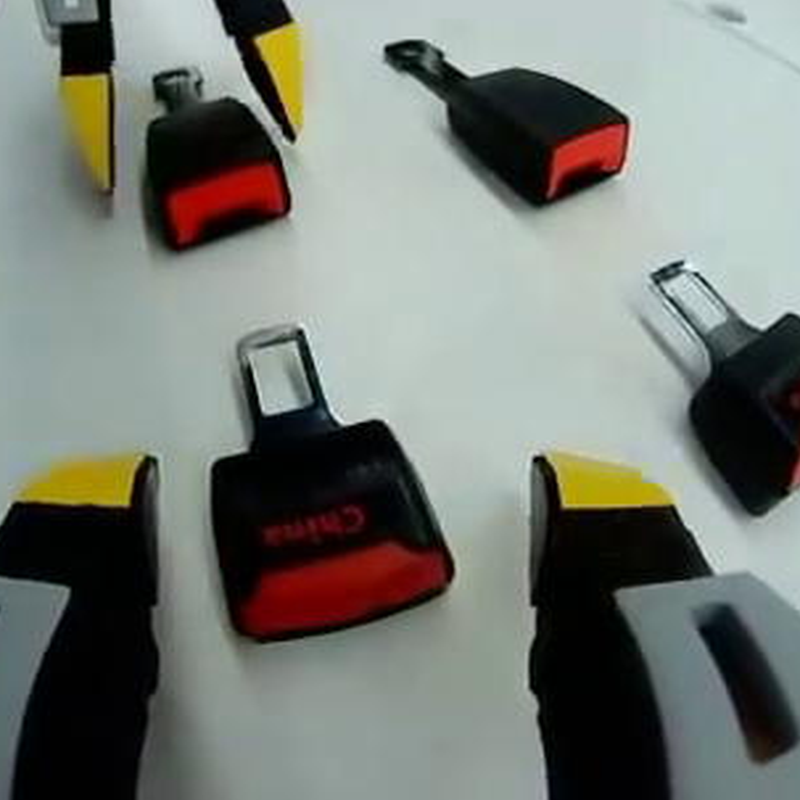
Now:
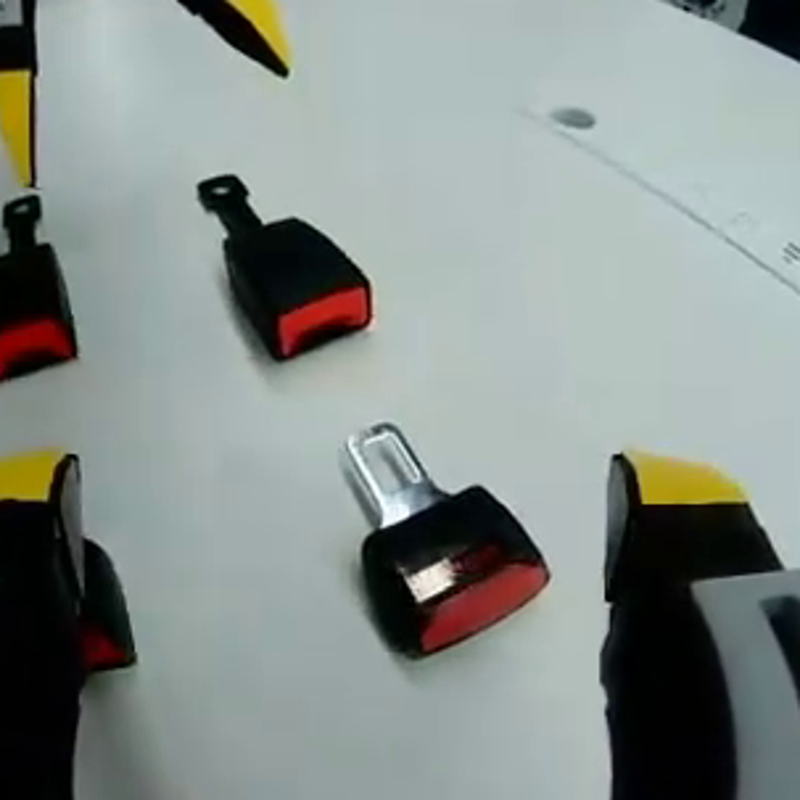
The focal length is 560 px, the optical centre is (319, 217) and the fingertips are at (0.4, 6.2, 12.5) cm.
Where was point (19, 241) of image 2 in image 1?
[180, 108]
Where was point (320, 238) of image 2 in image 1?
[557, 83]
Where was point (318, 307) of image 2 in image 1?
[580, 145]
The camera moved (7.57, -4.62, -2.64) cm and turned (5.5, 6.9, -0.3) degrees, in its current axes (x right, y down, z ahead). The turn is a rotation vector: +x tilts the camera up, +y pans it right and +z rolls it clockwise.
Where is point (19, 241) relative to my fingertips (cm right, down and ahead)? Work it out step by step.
Match in image 1: (180, 108)
Lens distortion: too large to triangulate
Depth ~ 30.4 cm
Right of the camera ~ -18.1 cm
Down from the camera ~ 1.4 cm
Offset = (right, down, depth) - fingertips = (-18.1, 1.4, 30.4) - (0.4, 6.2, 12.5) = (-18.5, -4.8, 17.9) cm
If I closed now, would that point be between the fingertips? no
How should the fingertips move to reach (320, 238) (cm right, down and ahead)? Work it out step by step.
Match in image 1: (557, 83)
Lens distortion: too large to triangulate
Depth ~ 26.6 cm
Right of the camera = (x - centre x) * depth / focal length = (320 - 319) * 26.6 / 560 = 0.0 cm
Down from the camera = (y - centre y) * depth / focal length = (238 - 217) * 26.6 / 560 = 1.0 cm
Offset = (right, down, depth) - fingertips = (0.0, 1.0, 26.6) - (0.4, 6.2, 12.5) = (-0.4, -5.2, 14.1) cm
If I closed now, would that point be between the fingertips? no
